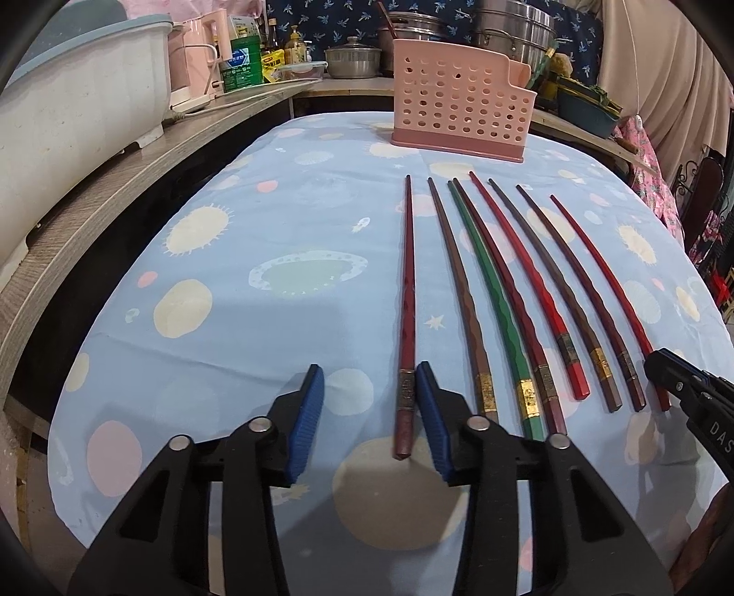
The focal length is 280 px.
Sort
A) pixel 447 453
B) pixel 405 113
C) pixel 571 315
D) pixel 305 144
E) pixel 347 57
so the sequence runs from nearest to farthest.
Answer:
1. pixel 447 453
2. pixel 571 315
3. pixel 405 113
4. pixel 305 144
5. pixel 347 57

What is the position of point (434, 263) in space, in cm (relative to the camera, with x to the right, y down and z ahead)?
(4.2, -2.1, 17.6)

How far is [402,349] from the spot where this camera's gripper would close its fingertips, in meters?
0.02

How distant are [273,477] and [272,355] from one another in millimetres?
78

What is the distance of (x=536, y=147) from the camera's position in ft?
1.24

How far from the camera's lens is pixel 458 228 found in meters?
0.20

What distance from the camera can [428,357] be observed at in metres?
0.13

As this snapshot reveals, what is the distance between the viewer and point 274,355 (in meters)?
0.13

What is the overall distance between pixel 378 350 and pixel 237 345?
7.5 centimetres

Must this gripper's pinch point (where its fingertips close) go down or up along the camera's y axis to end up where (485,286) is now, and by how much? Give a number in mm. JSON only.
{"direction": "up", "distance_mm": 41}

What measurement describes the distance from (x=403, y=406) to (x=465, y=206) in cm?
17.7

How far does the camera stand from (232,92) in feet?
1.58

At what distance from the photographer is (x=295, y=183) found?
25.1 centimetres

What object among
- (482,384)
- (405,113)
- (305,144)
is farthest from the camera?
(305,144)

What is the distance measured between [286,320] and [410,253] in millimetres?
88

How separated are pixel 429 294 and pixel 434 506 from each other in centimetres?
11.2

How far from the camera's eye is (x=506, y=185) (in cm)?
25.3

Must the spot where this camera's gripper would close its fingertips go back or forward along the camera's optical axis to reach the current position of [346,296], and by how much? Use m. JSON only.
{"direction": "forward", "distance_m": 0.028}

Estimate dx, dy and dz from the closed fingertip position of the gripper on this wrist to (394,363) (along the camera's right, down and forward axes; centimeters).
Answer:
(1.3, -0.3, 0.1)

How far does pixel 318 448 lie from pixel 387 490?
0.03 metres

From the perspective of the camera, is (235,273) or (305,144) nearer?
(235,273)

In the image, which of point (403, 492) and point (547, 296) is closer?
point (403, 492)

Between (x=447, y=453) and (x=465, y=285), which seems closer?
(x=447, y=453)

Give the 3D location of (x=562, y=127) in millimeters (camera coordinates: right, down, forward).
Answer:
(491, -429, 487)

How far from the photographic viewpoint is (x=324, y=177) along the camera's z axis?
0.26m

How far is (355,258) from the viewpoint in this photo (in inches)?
7.05

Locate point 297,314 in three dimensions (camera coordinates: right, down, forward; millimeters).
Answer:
(-39, 10, 151)
